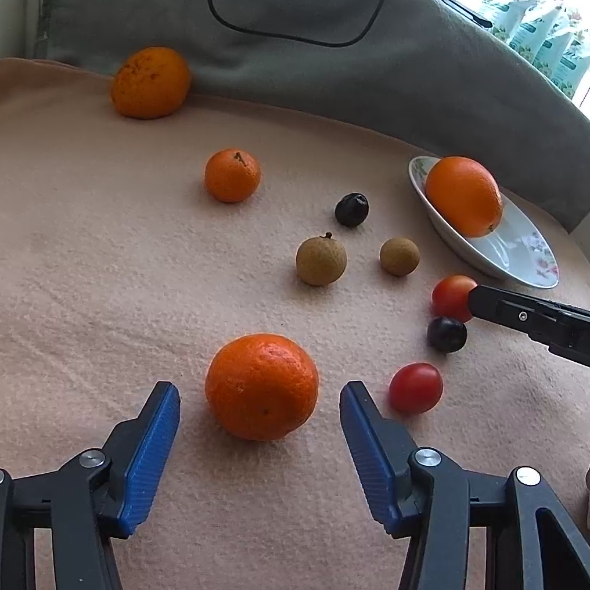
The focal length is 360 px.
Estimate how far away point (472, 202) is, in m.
0.240
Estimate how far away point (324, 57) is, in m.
0.281
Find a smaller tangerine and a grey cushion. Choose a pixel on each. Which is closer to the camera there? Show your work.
Smaller tangerine: pixel (233, 173), depth ~ 21.2 cm
Grey cushion: pixel (427, 79), depth ~ 28.7 cm
Depths: 21.2 < 28.7
Closer to the camera: smaller tangerine
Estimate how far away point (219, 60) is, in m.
0.289
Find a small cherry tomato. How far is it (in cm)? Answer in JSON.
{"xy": [417, 386], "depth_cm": 14.4}
